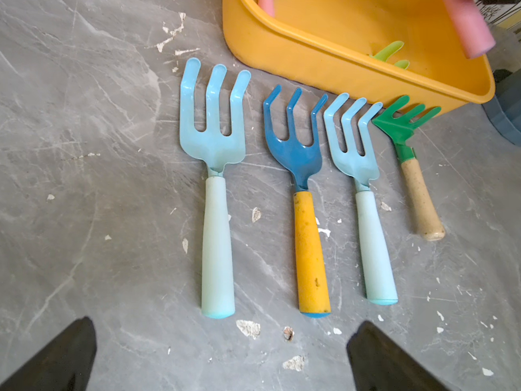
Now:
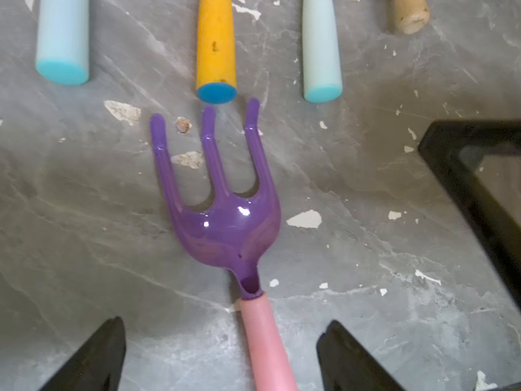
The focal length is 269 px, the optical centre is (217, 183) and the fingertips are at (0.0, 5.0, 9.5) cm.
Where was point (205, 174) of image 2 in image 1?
[306, 375]
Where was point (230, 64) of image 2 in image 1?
[327, 294]
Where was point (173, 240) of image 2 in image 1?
out of view
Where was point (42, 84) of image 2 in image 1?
[196, 313]
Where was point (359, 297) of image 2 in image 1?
out of view
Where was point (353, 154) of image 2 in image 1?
[404, 341]
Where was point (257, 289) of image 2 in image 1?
out of view
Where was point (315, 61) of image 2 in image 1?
[378, 279]
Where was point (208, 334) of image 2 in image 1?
out of view
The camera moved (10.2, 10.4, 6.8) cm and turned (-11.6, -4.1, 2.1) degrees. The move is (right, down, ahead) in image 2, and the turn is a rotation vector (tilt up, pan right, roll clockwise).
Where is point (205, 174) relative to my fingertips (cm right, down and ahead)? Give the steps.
Same point in image 1: (306, 375)
Lens distortion: small, but non-square pixels can throw off triangulation
Estimated depth ≈ 17.3 cm
Right of the camera = (x - centre x) · depth / focal length = (205 - 217) · 17.3 / 269 = -0.8 cm
Down from the camera = (y - centre y) · depth / focal length = (174 - 183) · 17.3 / 269 = -0.6 cm
Offset = (right, down, depth) - fingertips = (-0.8, -0.6, 17.3) - (0.0, 5.0, 9.5) = (-0.8, -5.6, 7.8) cm
Would the fingertips close on that exact spot? no
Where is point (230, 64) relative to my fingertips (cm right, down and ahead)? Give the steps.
Same point in image 1: (327, 294)
Lens distortion: small, but non-square pixels can throw off triangulation
Estimated depth ≈ 16.1 cm
Right of the camera ≈ 0.8 cm
Down from the camera ≈ -6.7 cm
Offset = (right, down, depth) - fingertips = (0.8, -6.7, 16.1) - (0.0, 5.0, 9.5) = (0.8, -11.7, 6.6) cm
Would the fingertips close on that exact spot? no
